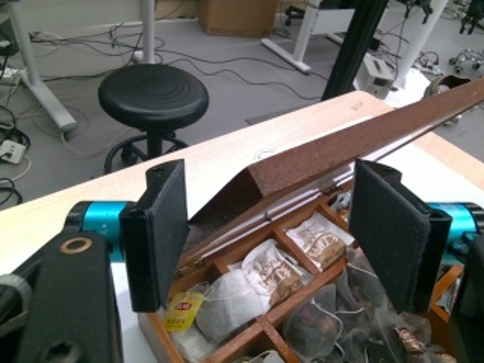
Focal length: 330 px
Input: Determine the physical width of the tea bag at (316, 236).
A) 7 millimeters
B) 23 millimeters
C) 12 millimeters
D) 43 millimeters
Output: D) 43 millimeters
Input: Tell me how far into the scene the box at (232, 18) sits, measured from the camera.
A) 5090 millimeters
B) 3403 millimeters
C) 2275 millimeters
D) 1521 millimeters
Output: C) 2275 millimeters
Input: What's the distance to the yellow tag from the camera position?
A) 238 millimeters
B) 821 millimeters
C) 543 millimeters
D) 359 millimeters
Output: A) 238 millimeters
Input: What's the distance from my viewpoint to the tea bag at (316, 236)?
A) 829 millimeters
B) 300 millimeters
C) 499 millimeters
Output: B) 300 millimeters
